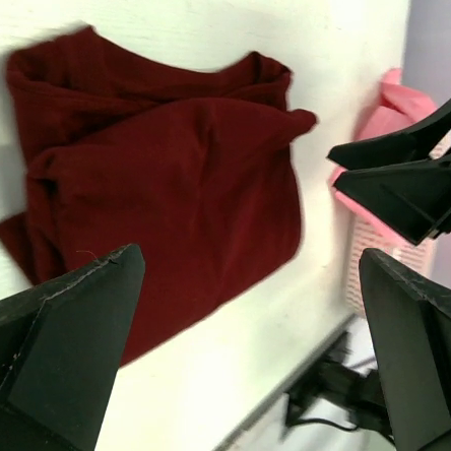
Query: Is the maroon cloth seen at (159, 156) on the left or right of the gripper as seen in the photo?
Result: left
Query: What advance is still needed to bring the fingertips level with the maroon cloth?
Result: ~102mm
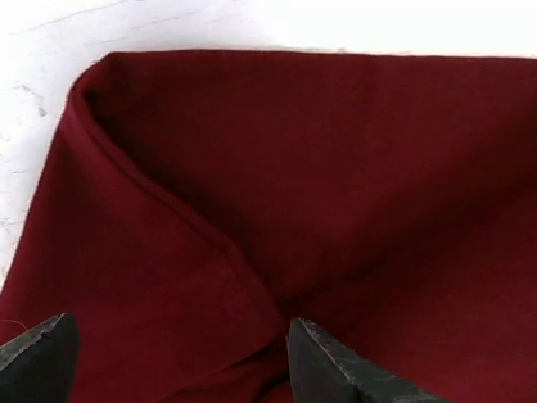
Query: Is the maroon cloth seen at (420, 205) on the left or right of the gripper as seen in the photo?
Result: right
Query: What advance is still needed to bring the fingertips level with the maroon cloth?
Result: ~33mm
